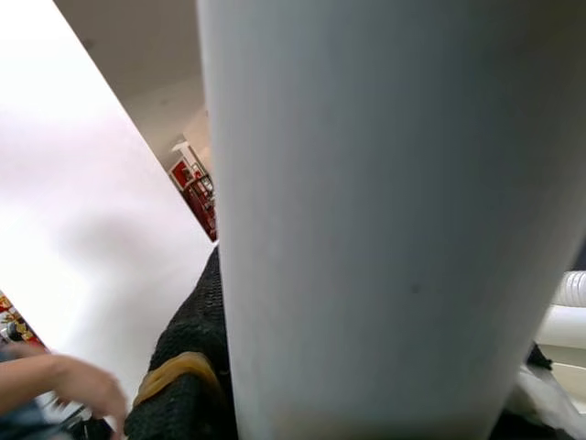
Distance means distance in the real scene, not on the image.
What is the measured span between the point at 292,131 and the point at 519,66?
2.7 centimetres

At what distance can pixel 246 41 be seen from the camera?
0.153 feet

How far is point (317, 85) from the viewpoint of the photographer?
0.144 ft

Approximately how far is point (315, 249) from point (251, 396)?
31 mm

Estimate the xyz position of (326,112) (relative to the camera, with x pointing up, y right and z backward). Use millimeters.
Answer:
(13, 4, -45)

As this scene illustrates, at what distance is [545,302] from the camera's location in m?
0.060

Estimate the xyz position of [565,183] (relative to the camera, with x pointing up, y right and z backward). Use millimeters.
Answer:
(5, 36, -48)

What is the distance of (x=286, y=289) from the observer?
5.5 centimetres

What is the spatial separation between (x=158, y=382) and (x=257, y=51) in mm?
52

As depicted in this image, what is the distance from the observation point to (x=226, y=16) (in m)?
0.047

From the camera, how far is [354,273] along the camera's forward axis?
0.168ft

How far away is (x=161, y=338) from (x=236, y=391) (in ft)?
0.052

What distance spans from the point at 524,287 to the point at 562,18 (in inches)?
1.39

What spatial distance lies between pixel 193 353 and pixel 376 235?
3.7cm

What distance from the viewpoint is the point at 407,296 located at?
0.170ft

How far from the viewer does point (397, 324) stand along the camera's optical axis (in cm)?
5.4

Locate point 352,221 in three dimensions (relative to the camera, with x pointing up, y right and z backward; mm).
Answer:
(0, 8, -49)

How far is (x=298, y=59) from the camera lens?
4.4 cm
